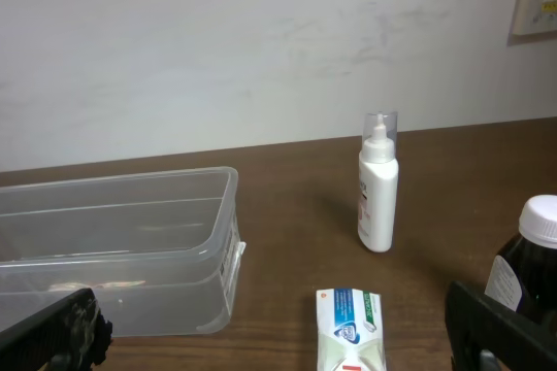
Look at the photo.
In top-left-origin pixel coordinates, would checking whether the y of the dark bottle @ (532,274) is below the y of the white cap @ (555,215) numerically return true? No
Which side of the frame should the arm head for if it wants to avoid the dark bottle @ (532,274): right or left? Left
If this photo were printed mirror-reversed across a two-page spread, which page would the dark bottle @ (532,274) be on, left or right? Left
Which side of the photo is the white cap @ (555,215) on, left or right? Right
